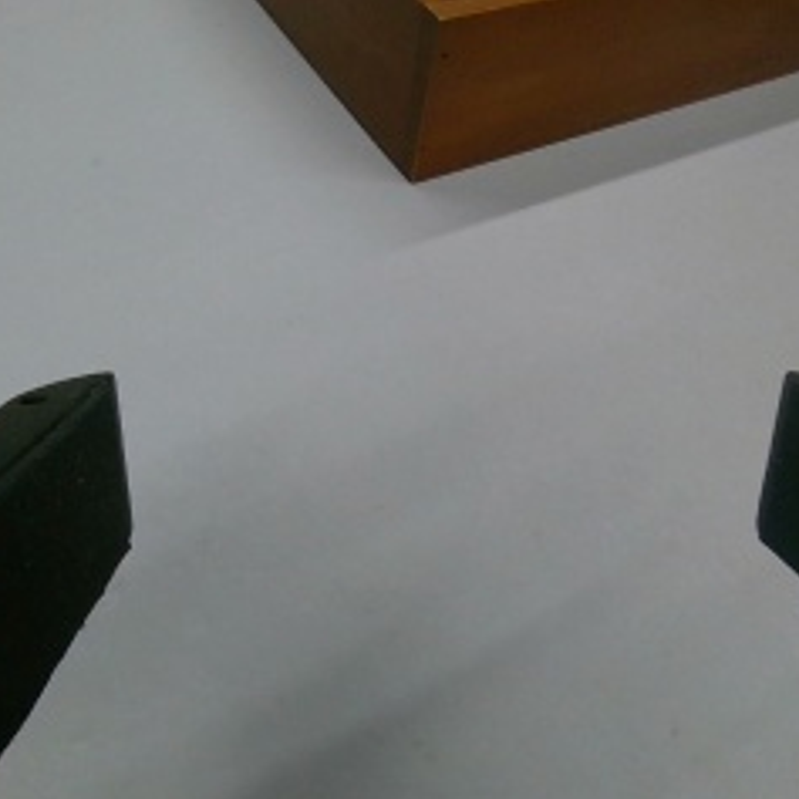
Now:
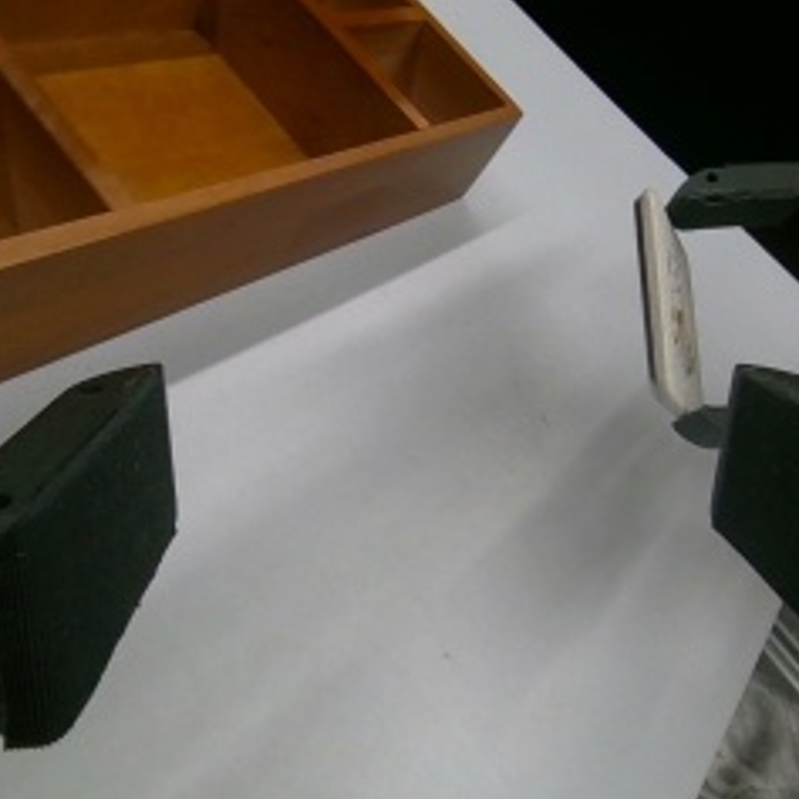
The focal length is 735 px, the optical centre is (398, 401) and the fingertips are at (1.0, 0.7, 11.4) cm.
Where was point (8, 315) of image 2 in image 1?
[530, 68]
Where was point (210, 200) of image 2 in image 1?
out of view
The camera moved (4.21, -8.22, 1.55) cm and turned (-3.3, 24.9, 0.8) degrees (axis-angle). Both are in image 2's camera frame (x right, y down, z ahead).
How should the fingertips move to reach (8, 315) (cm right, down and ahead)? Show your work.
In image 1: (530, 68)
Lens distortion: small
Without the rotation = (530, 68) rotated by (3.3, -24.9, -0.8) degrees = (199, 8)
Shift in y = 8 - 315 = -307 px
Pixels from centre = 8 - 401 = -393 px
Depth = (focal length × move down - pixels from centre × move ahead) / shift = (735 × (-8.22) - (-393) × 1.55) / (-307) = (-6041.7 - (-609.15)) / (-307) = -5432.55 / (-307) = 17.7 cm
Right of the camera = (x - centre x) × depth / focal length = (8 - 398) × 17.7 / 735 = -9.4 cm
Down from the camera = (y - centre y) × depth / focal length = (315 - 401) × 17.7 / 735 = -2.1 cm
From the fingertips = (right, down, depth) - fingertips = (-9.4, -2.1, 17.7) - (1.0, 0.7, 11.4) = (-10.4, -2.8, 6.3) cm
Between the fingers? no
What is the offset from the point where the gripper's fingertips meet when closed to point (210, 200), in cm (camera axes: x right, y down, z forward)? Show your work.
In image 1: out of view, so can't triangulate
Depth by eye ≈ 19.9 cm
Right of the camera = (x - centre x) × depth / focal length = (210 - 398) × 19.9 / 735 = -5.1 cm
Down from the camera = (y - centre y) × depth / focal length = (200 - 401) × 19.9 / 735 = -5.4 cm
From the fingertips = (right, down, depth) - fingertips = (-5.1, -5.4, 19.9) - (1.0, 0.7, 11.4) = (-6.1, -6.1, 8.5) cm
Between the fingers? no
